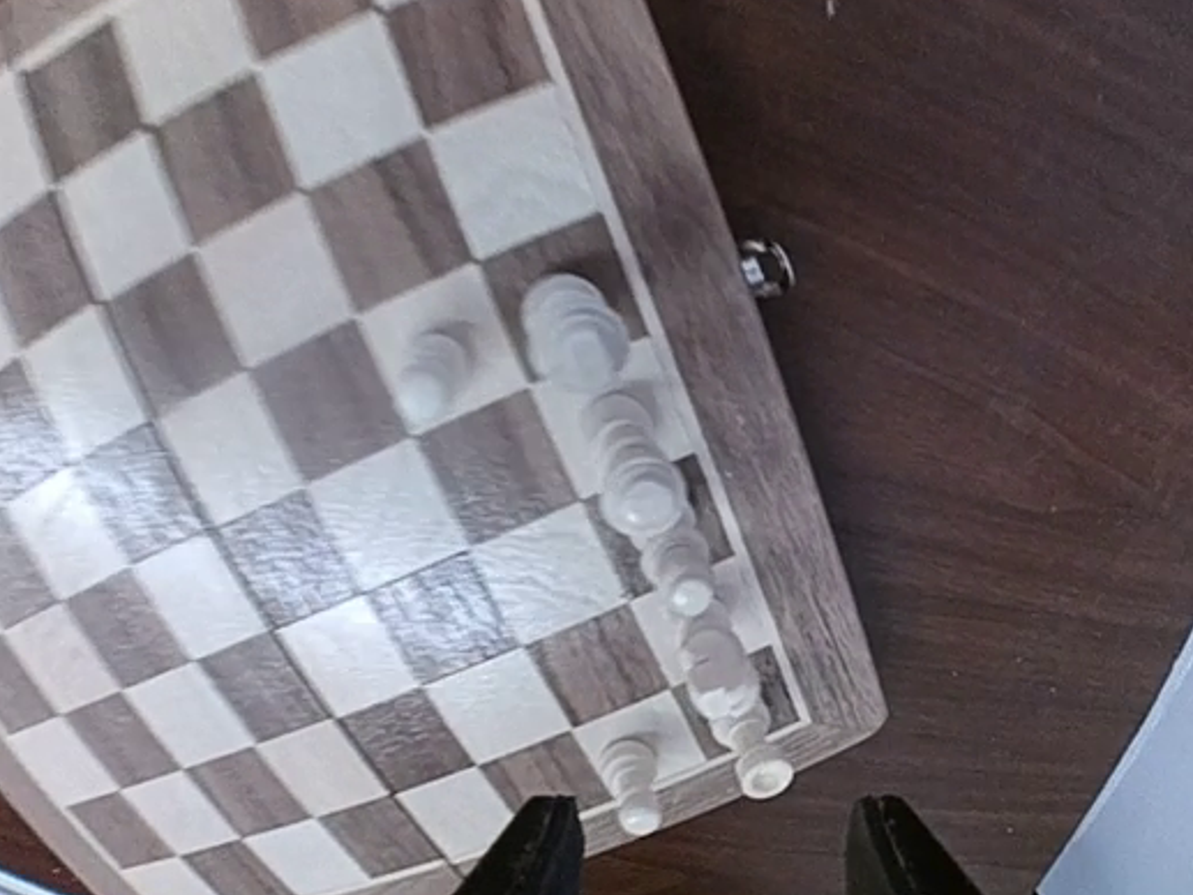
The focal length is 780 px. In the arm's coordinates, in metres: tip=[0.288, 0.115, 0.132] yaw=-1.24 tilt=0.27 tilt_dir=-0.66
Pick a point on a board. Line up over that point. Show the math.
Board: at (287, 633)
Going straight down, the gripper lands at: (615, 537)
Offset right in the picture ≈ -0.088 m
Offset up in the picture ≈ -0.019 m
Picture right, in the arm's axes = (cos(yaw), sin(yaw)) = (cos(-1.24), sin(-1.24)) = (0.325, -0.946)
Picture up, in the arm's axes = (-sin(yaw), cos(yaw)) = (0.946, 0.325)
Move = offset right × picture right + offset up × picture up = -0.088 × (0.325, -0.946) + (-0.019) × (0.946, 0.325) = (-0.047, 0.077) m
Target = tip + move = (0.288, 0.115) + (-0.047, 0.077) = (0.241, 0.192) m
Length of the move = √((-0.047)² + 0.077²) = 0.090 m
Lined up before the move (within 0.02 m)? 0.090 ≥ 0.02, so no
